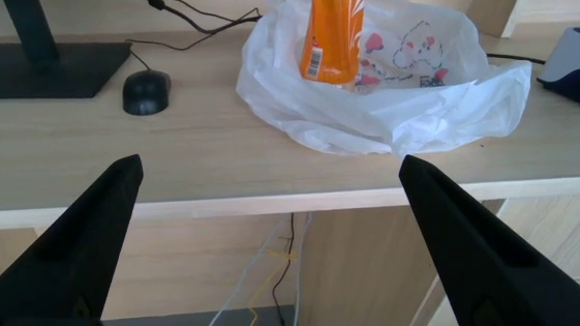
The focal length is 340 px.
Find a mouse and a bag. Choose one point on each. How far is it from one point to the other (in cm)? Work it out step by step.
Mouse: at (147, 88), depth ≈ 37.7 cm
Bag: at (436, 99), depth ≈ 21.4 cm
Difference across the image ≈ 23.9 cm
Depth difference = 37.7 - 21.4 = 16.3 cm
Distance = √(difference across the image² + depth difference²) = √(23.9² + 16.3²) = 28.9 cm
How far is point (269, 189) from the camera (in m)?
0.27
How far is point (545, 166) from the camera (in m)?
0.30
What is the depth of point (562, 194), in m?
0.29
